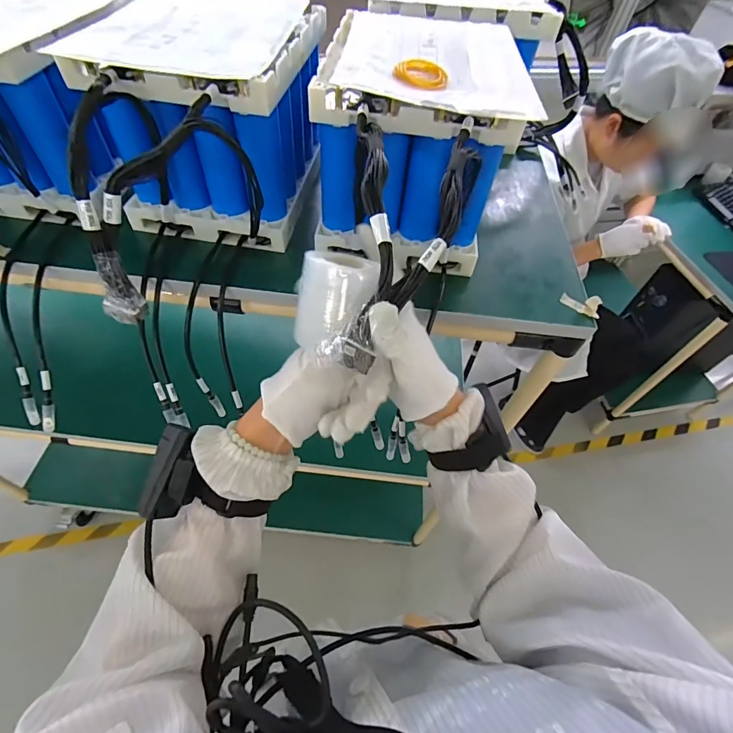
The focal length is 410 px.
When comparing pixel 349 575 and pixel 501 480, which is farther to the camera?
pixel 349 575

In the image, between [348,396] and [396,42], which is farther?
[396,42]

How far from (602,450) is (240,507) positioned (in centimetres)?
175.0

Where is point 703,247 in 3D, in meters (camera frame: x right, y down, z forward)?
(1.101, -0.389, 1.324)

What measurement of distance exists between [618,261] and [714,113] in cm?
74.0

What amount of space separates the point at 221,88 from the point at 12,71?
0.580ft

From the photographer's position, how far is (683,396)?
1.567 m

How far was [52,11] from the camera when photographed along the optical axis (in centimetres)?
38.2

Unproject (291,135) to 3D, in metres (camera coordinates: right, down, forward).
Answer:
(-0.079, -0.242, 0.425)

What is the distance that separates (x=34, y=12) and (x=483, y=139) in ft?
1.396

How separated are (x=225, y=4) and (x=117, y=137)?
185mm

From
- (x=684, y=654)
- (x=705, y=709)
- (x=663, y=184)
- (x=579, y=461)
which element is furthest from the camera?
(x=579, y=461)

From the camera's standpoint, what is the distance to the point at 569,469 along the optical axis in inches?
69.18

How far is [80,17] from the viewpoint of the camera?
1.284 feet

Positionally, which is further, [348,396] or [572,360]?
[572,360]

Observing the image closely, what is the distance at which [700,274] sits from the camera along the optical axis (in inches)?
43.80

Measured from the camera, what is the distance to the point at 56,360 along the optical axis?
771 millimetres

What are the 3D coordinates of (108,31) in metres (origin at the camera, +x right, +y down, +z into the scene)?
(-0.228, -0.296, 0.358)

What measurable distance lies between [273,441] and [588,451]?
1.712 metres

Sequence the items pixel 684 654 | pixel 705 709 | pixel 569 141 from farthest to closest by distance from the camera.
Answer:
pixel 569 141 > pixel 684 654 > pixel 705 709

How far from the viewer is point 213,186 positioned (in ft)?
1.391

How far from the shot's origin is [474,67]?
1.203 ft

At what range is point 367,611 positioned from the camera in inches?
44.93
